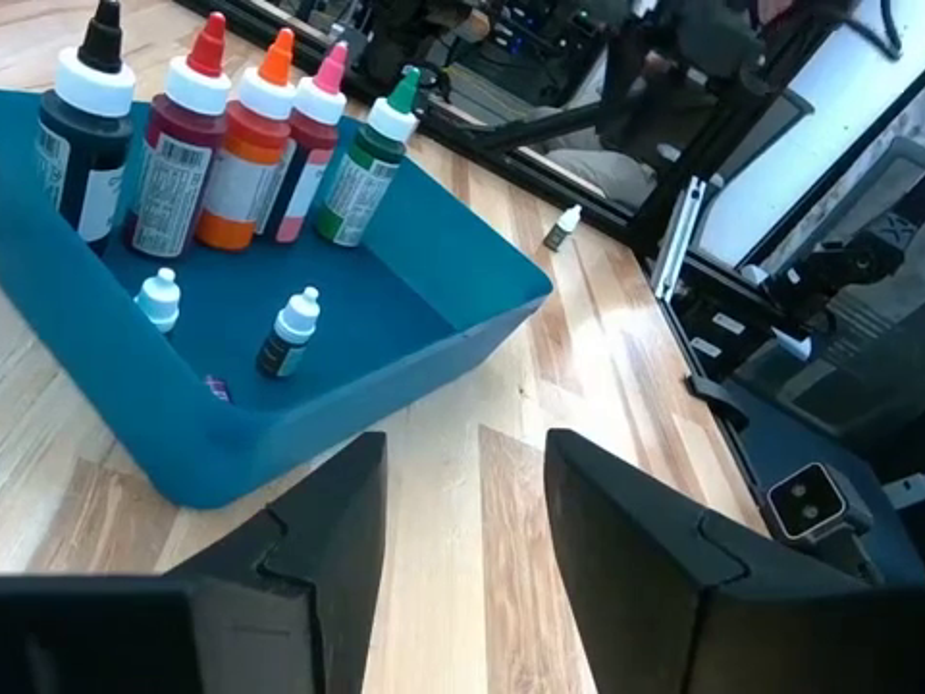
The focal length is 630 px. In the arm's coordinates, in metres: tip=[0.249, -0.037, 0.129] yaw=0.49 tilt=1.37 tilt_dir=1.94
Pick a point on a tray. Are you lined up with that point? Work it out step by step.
Tray: pixel (291, 415)
Going straight down, the gripper lands: below the image
Error right in the image ≈ -0.018 m
Error up in the image ≈ 0.082 m
Image right, in the arm's axes = (cos(yaw), sin(yaw)) = (cos(0.49), sin(0.49)) = (0.882, 0.471)
Image up, in the arm's axes = (-sin(yaw), cos(yaw)) = (-0.471, 0.882)
Move = error right · image right + error up · image up = -0.018 · (0.882, 0.471) + 0.082 · (-0.471, 0.882) = (-0.054, 0.064) m
Goal = tip + move = (0.249, -0.037) + (-0.054, 0.064) = (0.195, 0.027) m
Length of the move = √((-0.054)² + 0.064²) = 0.084 m
Lined up (within 0.02 m)? 0.084 ≥ 0.02, so no
